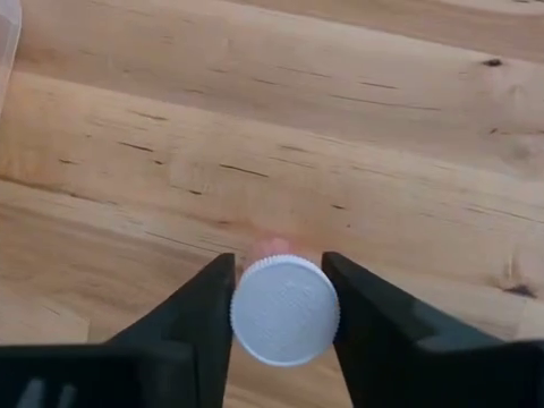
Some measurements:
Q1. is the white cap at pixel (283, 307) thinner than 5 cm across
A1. Yep

